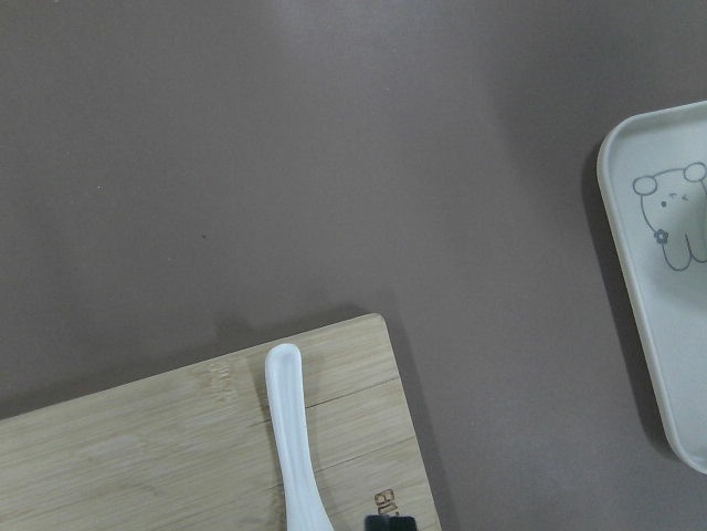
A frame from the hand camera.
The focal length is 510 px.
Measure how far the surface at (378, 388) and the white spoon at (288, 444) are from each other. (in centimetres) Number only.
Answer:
5.1
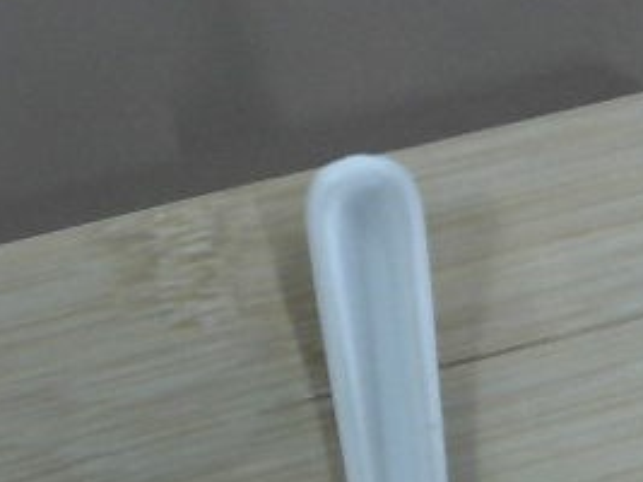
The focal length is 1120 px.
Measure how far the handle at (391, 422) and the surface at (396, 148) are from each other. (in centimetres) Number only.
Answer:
4.7
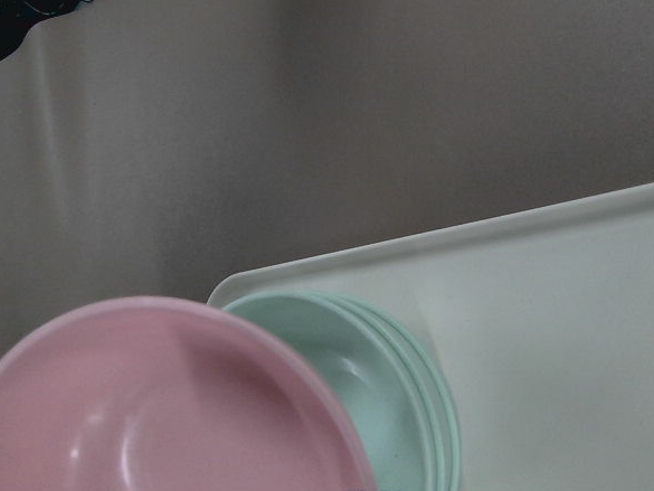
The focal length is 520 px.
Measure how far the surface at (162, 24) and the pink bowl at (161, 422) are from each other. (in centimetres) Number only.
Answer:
33.3
